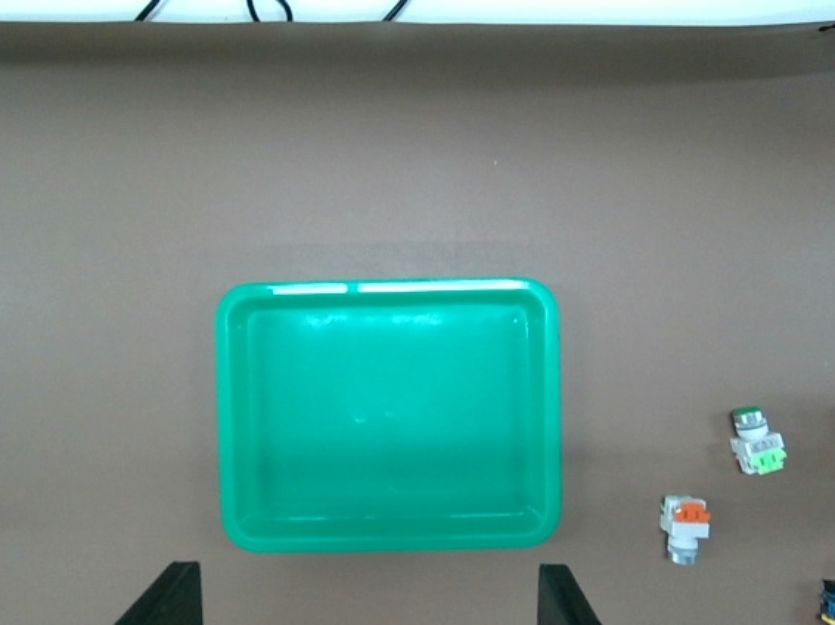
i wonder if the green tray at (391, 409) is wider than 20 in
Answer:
No
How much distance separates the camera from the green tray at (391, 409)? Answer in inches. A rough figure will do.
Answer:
23
